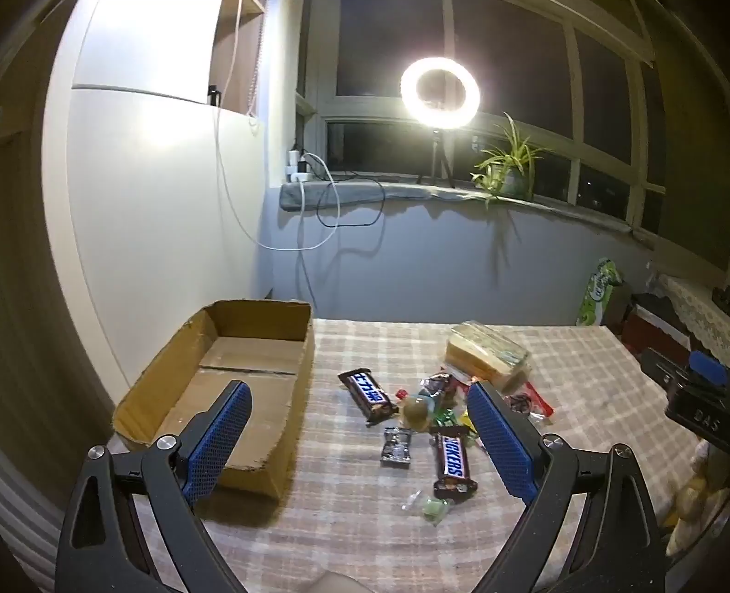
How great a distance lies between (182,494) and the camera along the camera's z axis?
0.148 ft

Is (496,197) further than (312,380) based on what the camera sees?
Yes

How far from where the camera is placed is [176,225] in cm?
36.9

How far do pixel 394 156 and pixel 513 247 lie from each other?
896 millimetres

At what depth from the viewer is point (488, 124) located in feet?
4.162

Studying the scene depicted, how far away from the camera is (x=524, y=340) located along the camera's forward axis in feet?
1.394

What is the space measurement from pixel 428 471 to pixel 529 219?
0.818 metres

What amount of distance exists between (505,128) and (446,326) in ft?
4.771

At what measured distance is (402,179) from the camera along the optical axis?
139.8 centimetres

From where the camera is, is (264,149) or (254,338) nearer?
(254,338)

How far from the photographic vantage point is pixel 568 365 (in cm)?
35.8

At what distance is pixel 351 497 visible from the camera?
7.75 inches

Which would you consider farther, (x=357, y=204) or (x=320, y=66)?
(x=320, y=66)

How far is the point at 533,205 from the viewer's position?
74.4 centimetres

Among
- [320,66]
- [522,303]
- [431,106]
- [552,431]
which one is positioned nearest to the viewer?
[552,431]

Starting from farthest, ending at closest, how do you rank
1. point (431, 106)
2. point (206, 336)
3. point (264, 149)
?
point (431, 106) → point (264, 149) → point (206, 336)

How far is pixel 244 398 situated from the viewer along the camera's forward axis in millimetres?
101

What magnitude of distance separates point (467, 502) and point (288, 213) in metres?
0.778

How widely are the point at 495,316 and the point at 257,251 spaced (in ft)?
2.574

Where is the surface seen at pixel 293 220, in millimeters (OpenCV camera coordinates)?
(-203, -218, 777)

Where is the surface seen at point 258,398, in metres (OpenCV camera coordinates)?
(-0.122, 0.116, 0.294)

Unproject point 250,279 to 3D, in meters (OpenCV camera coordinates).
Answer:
(-0.301, -0.047, 0.706)

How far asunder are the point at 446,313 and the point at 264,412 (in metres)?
0.727
